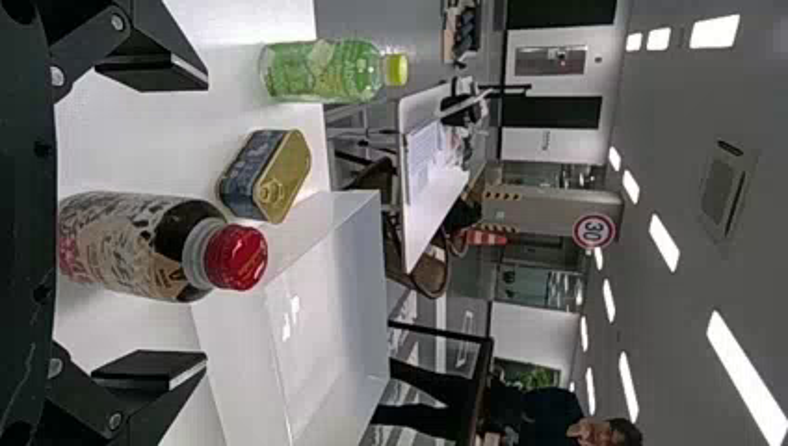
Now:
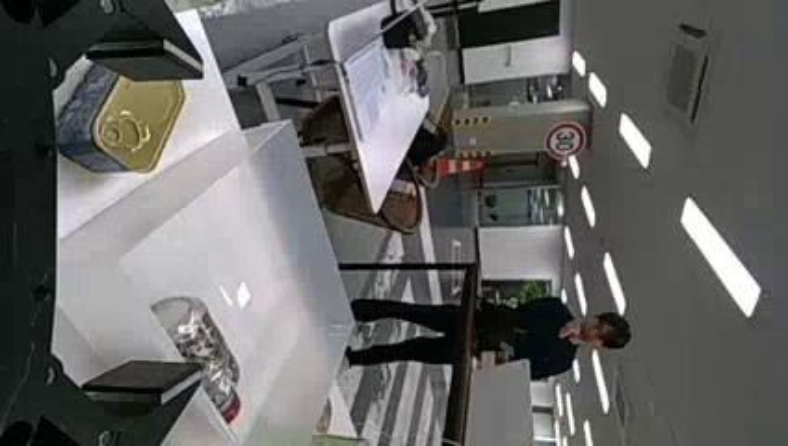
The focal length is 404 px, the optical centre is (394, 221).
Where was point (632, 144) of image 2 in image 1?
[661, 245]
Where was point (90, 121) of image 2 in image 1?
[252, 181]
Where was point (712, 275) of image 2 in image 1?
[736, 398]
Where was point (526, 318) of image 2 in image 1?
[535, 407]
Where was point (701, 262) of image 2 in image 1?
[725, 381]
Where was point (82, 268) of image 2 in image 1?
[230, 294]
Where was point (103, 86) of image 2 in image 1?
[262, 153]
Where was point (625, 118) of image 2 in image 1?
[656, 218]
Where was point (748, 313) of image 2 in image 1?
[773, 444]
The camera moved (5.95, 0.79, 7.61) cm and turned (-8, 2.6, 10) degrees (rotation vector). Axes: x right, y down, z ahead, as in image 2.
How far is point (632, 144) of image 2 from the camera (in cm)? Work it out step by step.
In image 1: (661, 245)
Lens distortion: small
Without the rotation = (661, 245) rotated by (8, -2.6, -10) degrees = (633, 145)
Shift in x = 633 − 632 = 1 px, too small to triangulate
Depth by eye ≈ 511.6 cm
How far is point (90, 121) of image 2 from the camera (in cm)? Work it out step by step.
In image 1: (252, 181)
Lens distortion: small
Without the rotation = (252, 181) rotated by (8, -2.6, -10) degrees = (218, 150)
Shift in x = 218 − 90 = 128 px
Pixels from centre = 218 − 394 = -176 px
Depth = (focal length × move right − pixels from centre × move ahead) ÷ shift = (404 × 5.95 − (-176) × 7.61) ÷ 128 = (2403.8 − (-1339.36)) ÷ 128 = 3743.16 ÷ 128 = 29.2 cm
